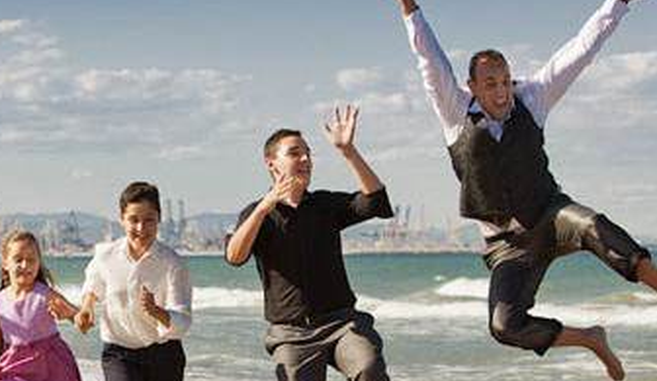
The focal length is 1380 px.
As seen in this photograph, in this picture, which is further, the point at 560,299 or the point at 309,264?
the point at 560,299

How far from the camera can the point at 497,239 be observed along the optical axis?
730cm

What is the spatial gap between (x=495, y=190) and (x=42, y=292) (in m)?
2.66

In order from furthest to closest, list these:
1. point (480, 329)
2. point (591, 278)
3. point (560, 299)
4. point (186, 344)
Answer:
1. point (591, 278)
2. point (560, 299)
3. point (480, 329)
4. point (186, 344)

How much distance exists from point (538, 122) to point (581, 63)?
1.41 ft

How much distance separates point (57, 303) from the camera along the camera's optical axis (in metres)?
7.68

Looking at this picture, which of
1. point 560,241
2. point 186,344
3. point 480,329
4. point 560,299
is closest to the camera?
point 560,241

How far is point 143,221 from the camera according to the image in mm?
7714

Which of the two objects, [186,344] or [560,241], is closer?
[560,241]

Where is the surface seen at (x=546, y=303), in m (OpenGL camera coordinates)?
(8.11, -4.24, -52.37)

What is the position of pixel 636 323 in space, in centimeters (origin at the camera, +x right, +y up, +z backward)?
(850, -369, -3905)

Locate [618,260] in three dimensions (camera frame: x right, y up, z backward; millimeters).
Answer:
(1444, -353, -7038)

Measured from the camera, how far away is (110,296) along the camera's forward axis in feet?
25.4

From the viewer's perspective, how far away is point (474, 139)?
23.1ft

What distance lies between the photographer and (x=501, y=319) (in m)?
7.04

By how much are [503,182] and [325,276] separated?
1109 mm

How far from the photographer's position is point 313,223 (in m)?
7.48

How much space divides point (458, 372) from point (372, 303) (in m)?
29.3

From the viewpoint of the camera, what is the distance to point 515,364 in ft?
77.5

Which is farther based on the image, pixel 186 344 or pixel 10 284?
pixel 186 344

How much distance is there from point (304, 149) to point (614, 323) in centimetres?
3335

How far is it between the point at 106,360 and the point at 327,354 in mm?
1301

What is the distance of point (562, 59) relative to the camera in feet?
24.4
